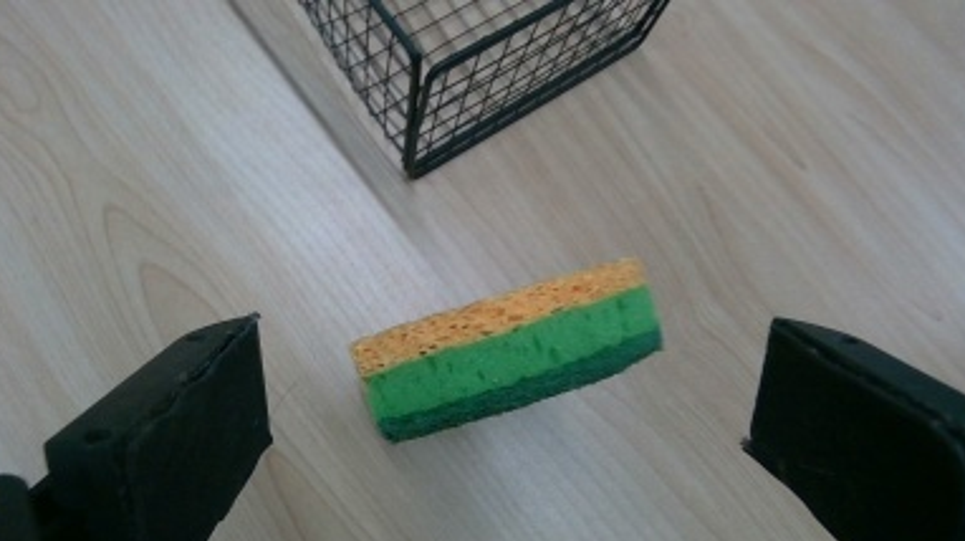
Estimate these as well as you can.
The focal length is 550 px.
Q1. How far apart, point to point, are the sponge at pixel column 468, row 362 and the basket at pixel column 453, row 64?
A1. Approx. 3.9 inches.

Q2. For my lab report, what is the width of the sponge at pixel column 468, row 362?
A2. Approx. 1.0 inches.

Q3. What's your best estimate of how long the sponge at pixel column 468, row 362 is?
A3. Approx. 2.9 inches.

